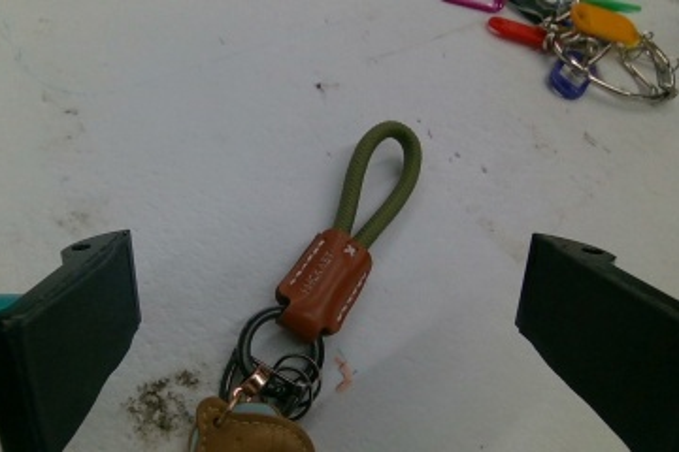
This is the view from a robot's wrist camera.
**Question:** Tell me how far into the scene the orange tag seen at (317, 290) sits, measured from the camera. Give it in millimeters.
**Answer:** 133

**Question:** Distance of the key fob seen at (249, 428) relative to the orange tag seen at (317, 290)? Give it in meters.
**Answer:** 0.046

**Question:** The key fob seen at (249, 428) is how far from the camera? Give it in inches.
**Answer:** 4.2

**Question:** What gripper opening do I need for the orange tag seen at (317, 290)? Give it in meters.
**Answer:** 0.023

